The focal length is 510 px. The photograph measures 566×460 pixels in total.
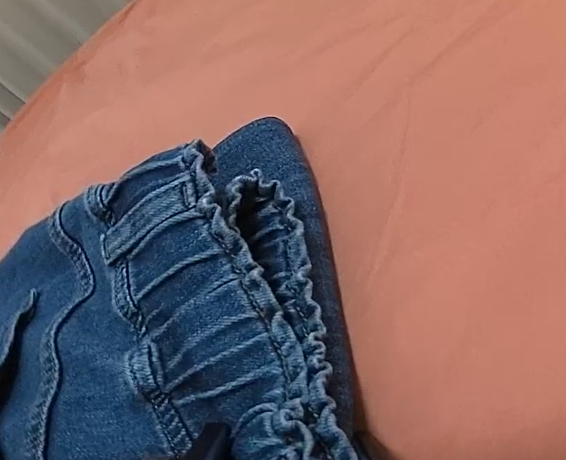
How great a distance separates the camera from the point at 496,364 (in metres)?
0.121

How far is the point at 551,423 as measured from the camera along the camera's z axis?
0.337ft

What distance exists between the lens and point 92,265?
22.1cm

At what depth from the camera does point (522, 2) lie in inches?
8.32

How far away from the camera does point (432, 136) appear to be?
0.189 meters

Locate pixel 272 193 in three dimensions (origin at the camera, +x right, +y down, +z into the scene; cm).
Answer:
(-0.4, -1.3, 18.8)

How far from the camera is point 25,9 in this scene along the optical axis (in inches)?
50.38

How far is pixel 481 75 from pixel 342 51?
9.9cm

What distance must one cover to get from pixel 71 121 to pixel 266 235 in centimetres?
48.9

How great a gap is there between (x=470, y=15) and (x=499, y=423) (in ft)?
0.653

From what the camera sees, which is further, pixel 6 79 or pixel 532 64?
pixel 6 79

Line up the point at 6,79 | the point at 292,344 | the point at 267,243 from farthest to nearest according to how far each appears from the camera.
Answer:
1. the point at 6,79
2. the point at 267,243
3. the point at 292,344

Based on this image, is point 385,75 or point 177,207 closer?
point 177,207

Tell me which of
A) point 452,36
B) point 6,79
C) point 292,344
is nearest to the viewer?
point 292,344

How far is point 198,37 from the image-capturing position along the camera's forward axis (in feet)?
1.492

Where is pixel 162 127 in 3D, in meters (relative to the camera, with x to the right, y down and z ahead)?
(-0.088, -0.077, 0.365)

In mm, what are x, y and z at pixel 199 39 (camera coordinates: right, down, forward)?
(-77, -179, 449)

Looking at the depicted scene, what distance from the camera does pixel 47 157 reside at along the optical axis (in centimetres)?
54.3

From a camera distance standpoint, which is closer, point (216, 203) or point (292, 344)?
point (292, 344)

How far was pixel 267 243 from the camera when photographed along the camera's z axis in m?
0.169

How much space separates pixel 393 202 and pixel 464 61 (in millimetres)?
81

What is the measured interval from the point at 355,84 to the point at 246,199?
3.95 inches
